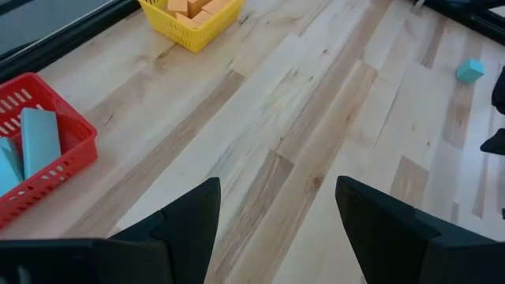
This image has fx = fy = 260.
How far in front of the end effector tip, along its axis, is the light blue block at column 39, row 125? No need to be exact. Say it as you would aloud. Seventeen centimetres
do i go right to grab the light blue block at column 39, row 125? No
